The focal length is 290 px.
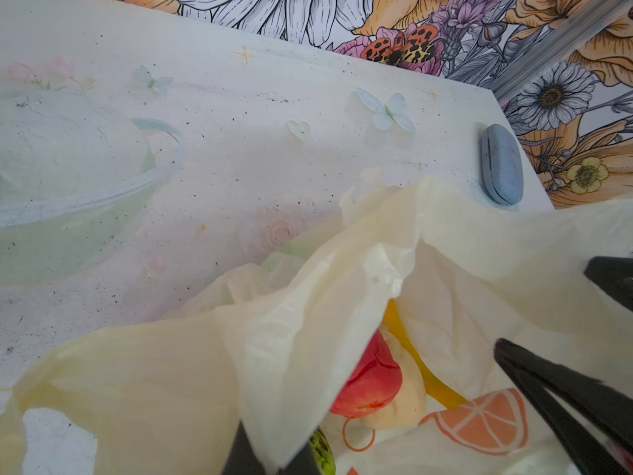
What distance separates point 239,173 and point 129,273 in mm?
155

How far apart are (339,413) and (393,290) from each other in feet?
0.491

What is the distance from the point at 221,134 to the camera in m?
0.335

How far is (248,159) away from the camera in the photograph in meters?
0.340

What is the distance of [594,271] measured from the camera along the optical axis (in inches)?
7.59

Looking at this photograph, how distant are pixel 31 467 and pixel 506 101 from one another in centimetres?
95.3

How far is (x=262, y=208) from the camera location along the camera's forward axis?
32.6 centimetres

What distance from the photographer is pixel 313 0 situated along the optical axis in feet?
1.380

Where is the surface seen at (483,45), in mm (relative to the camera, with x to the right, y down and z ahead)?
(322, -356, 607)

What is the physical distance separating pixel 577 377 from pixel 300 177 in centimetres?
29.0

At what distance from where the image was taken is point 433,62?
611 millimetres

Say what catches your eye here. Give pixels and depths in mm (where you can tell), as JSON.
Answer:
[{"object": "dish", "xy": [19, 189], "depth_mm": 217}, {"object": "bag", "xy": [315, 331]}]

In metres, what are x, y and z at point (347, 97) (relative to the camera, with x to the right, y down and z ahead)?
(0.046, -0.214, 0.468)

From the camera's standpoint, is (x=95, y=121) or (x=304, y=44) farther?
(x=304, y=44)

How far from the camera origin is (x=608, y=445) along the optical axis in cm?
14.8

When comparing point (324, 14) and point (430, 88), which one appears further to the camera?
point (430, 88)

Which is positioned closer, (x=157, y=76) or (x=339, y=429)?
(x=339, y=429)

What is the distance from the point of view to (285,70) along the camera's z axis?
427 millimetres
